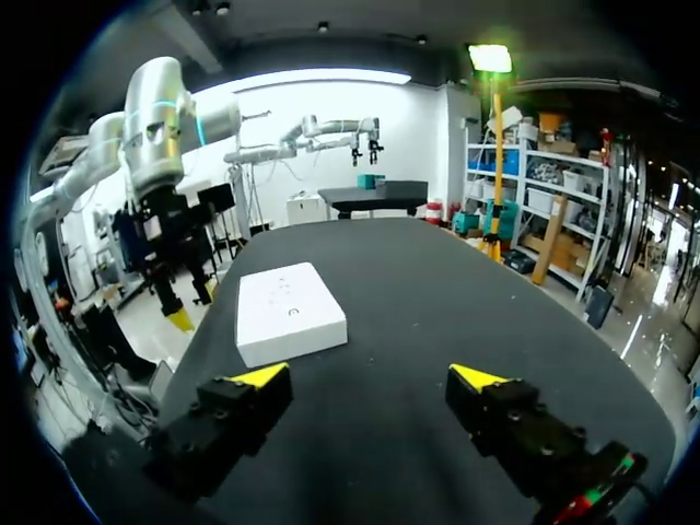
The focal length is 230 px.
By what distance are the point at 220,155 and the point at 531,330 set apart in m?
3.622

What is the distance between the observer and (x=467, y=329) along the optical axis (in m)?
0.323

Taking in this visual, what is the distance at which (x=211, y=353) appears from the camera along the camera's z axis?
27.4cm

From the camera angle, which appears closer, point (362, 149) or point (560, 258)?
point (560, 258)

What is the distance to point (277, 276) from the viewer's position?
40.0 cm

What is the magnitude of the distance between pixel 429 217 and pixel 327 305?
372.5 cm

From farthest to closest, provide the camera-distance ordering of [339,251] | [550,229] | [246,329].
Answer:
[550,229], [339,251], [246,329]

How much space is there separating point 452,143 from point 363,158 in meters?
1.438

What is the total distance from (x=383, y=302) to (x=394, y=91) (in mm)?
3752

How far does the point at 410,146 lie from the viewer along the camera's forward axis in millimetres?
3158

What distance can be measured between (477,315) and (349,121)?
1.458 meters

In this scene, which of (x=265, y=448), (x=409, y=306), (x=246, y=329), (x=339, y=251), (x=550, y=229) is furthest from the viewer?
(x=550, y=229)

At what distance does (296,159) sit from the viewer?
2.858 m

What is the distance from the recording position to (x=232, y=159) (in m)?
1.360

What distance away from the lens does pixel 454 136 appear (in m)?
2.915

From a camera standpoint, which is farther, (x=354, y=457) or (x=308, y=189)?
(x=308, y=189)

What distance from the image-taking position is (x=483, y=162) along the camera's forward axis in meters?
2.998

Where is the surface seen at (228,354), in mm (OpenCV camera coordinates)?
(-199, 108, 277)

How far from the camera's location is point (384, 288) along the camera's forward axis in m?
0.441

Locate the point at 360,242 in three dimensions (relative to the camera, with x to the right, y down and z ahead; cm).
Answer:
(-1.6, -11.6, 69.6)

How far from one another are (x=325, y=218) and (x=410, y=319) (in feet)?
8.902

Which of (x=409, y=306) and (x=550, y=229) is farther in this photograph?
(x=550, y=229)

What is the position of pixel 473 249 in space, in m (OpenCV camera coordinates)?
(0.324, -0.091, 0.635)
